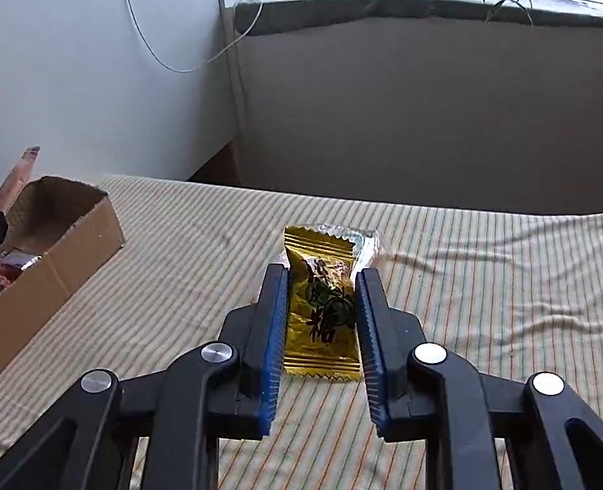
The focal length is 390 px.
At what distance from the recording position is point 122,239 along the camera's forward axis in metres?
0.415

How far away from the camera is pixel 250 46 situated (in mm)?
785

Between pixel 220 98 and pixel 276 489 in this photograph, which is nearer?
pixel 276 489

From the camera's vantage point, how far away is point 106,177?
54.2 centimetres

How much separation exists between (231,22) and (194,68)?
0.146 m

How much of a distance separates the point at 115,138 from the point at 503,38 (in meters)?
0.719

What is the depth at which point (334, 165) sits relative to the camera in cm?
89.4

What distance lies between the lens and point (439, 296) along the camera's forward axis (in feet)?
1.060

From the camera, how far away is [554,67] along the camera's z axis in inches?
22.82

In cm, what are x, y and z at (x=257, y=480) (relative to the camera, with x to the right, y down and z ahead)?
(-2.8, 15.1, 21.6)

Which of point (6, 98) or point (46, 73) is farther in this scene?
point (46, 73)

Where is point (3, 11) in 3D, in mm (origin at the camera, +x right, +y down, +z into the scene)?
(-382, -267, 319)

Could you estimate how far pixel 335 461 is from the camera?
22.4 centimetres

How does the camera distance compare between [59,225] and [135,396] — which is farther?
[59,225]

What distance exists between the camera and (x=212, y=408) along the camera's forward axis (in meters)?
0.068

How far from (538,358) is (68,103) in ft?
2.076

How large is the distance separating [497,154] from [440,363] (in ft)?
2.581

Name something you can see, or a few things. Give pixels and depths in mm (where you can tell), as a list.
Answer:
- table (506, 317): 292 mm
- gold snack packet (319, 305): 106 mm
- clear-wrapped snack (352, 236)
